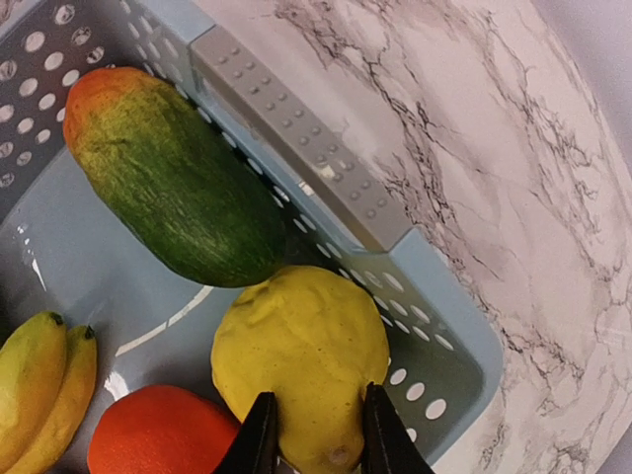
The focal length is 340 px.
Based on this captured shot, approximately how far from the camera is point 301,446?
79 millimetres

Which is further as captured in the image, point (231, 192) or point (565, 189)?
point (565, 189)

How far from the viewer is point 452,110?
18.6cm

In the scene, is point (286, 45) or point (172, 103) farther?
point (286, 45)

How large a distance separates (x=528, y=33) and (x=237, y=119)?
0.263 metres

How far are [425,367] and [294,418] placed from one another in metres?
0.064

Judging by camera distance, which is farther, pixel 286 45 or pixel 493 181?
pixel 493 181

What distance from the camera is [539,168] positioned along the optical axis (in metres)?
0.198

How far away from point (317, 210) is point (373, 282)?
0.035 meters

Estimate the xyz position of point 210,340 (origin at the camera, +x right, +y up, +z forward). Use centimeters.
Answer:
(-4.7, -5.1, 15.5)

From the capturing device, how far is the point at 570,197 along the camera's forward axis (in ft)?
0.668

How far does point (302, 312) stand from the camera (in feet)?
0.361

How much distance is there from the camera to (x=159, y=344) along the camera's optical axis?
0.151 metres

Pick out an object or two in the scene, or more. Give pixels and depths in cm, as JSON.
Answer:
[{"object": "basket", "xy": [297, 149], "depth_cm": 8.4}, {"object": "banana", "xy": [39, 385], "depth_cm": 9.7}]

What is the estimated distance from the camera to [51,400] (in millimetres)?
105

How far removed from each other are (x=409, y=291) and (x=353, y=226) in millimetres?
26

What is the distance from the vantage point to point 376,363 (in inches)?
4.41

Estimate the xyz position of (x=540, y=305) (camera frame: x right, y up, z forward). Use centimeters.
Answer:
(16.3, -5.0, 19.6)
